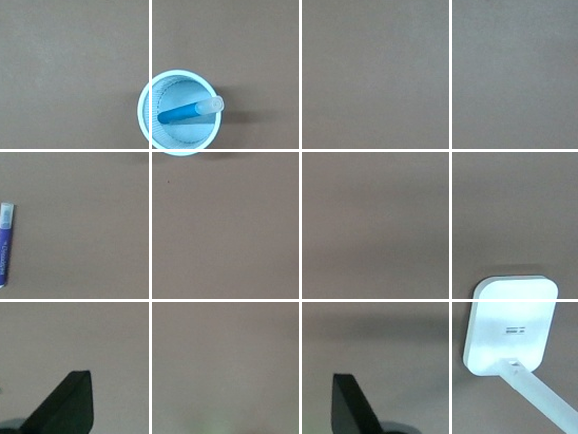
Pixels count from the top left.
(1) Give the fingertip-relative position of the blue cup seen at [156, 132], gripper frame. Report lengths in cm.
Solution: 8.8 cm to the left, 14.3 cm up and 33.8 cm forward to reach the blue cup seen at [156, 132].
